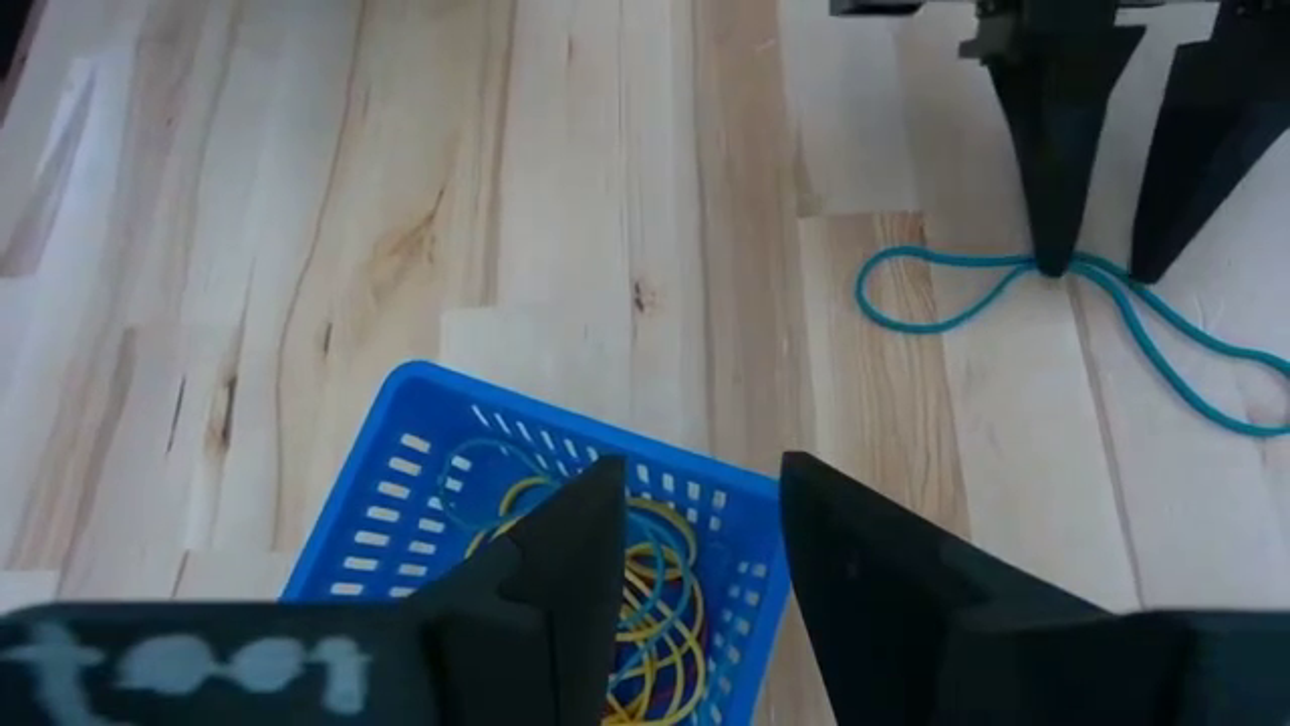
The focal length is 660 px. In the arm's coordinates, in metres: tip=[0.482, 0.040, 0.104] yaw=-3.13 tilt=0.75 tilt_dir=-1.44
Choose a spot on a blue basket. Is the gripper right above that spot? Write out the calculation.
Blue basket: at (388, 543)
Spot straight below the gripper: (720, 551)
Error right in the image ~ -0.094 m
Error up in the image ~ 0.001 m
Image right, in the arm's axes = (cos(yaw), sin(yaw)) = (cos(-3.13), sin(-3.13)) = (-1.000, -0.012)
Image up, in the arm's axes = (-sin(yaw), cos(yaw)) = (0.012, -1.000)
Move = error right * image right + error up * image up = -0.094 * (-1.000, -0.012) + 0.001 * (0.012, -1.000) = (0.094, 0.000) m
Target = tip + move = (0.482, 0.040) + (0.094, 0.000) = (0.576, 0.040) m
Length of the move = sqrt(0.094**2 + 0.000**2) = 0.094 m
Lined up (within 0.02 m)? 0.094 >= 0.02, so no
